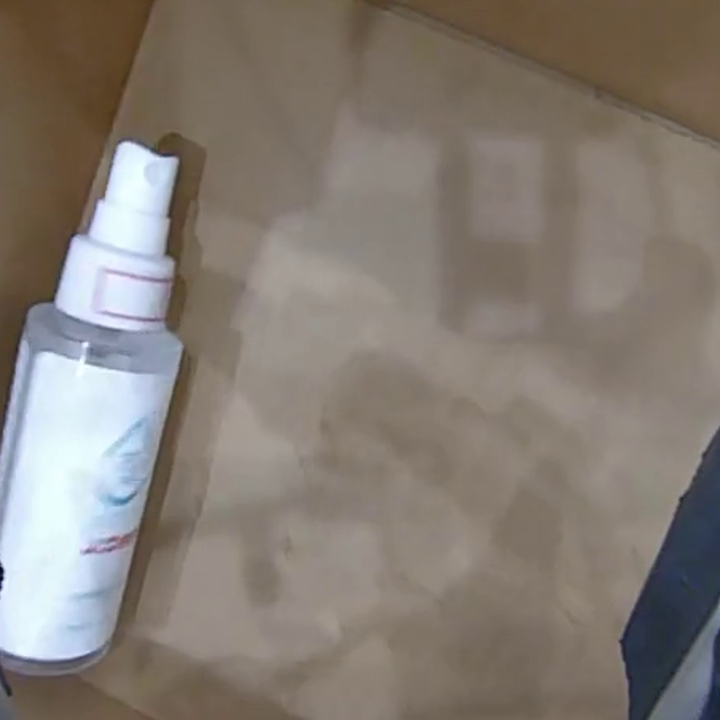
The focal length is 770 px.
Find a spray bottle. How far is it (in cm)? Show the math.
Location: (91, 464)
Endpoints: (36, 673), (142, 143)
Span in the image = sqrt((142 - 36)^2 + (673 - 143)^2) = 540 px
Physical span ≈ 14.8 cm
Depth = focal length * physical span / span in the image = 770 * 14.8 / 540 = 21.1 cm
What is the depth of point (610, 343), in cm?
19.7
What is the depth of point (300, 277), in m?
0.215
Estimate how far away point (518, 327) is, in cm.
20.3
